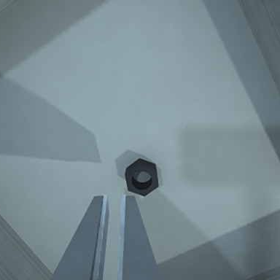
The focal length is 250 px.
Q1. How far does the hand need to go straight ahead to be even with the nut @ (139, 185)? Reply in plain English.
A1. The forward distance from the fingertips along the approach axis to the nut @ (139, 185) is 25 millimeters.

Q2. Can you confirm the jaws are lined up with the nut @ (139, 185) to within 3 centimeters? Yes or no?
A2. Yes

